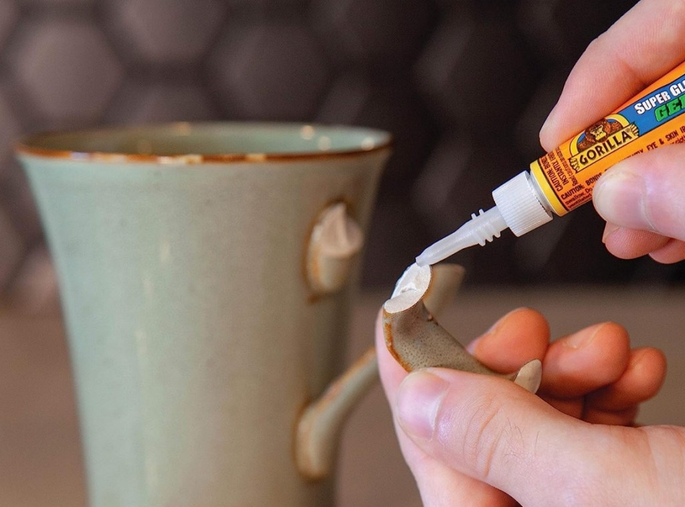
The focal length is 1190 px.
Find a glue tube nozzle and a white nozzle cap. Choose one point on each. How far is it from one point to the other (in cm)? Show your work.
Glue tube nozzle: at (465, 236), depth ≈ 28.7 cm
White nozzle cap: at (520, 205), depth ≈ 27.9 cm
Gap in the image plane ≈ 1.4 cm
Depth gap = 28.7 - 27.9 = 0.8 cm
Straight-line distance = √(gap in the image plane² + depth gap²) = √(1.4² + 0.8²) = 1.6 cm
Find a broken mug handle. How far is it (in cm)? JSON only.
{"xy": [352, 390], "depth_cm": 31.4}
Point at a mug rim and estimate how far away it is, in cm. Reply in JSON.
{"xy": [192, 157], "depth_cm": 28.0}
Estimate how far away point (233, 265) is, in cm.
29.0
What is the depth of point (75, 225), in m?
0.294
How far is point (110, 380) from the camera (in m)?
0.303
